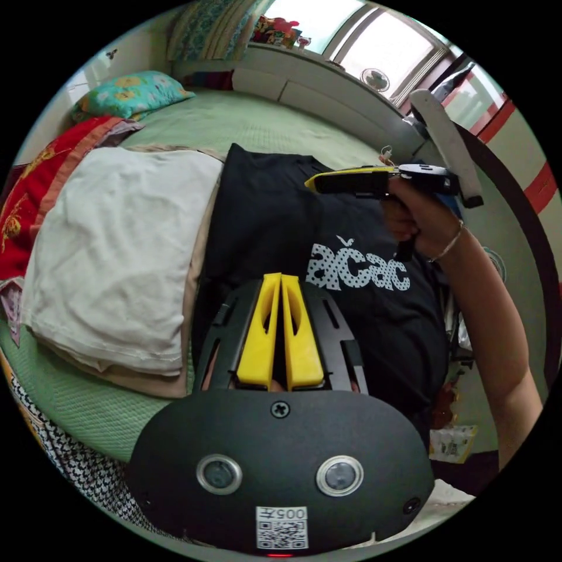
Tell me how far it is between the point at (161, 359) and the black t-shirt @ (275, 222). Roughly is fine. Don't use digits.
Answer: Three hundred thirteen millimetres.
camera to the point at (218, 225) distance pls
Roughly is fine. Don't use digits.
Answer: Two hundred seventy-four millimetres.
